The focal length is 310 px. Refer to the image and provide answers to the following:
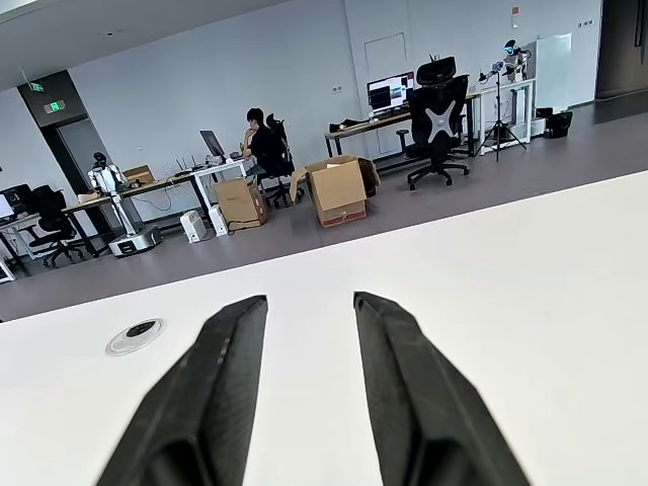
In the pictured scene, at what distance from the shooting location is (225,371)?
0.063 m

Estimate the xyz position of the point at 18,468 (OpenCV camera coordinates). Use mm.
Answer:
(-232, 156, 226)

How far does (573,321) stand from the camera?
0.222m

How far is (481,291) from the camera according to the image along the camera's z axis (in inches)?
11.00

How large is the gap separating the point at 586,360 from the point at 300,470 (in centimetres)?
18.8

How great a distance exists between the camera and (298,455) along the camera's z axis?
7.24 inches

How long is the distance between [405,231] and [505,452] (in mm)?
406

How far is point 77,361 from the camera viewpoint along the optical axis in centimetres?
34.8

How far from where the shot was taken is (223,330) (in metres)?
0.072

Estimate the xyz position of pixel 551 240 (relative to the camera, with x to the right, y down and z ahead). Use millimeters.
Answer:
(244, -25, 327)

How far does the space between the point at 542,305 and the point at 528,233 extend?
0.141m

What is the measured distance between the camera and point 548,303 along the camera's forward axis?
0.799ft

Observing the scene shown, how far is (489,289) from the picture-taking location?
278 millimetres

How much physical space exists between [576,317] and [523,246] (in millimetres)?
121

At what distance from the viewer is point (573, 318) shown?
224 mm

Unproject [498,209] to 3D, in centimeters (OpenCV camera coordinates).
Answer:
(24.7, -7.7, 42.8)
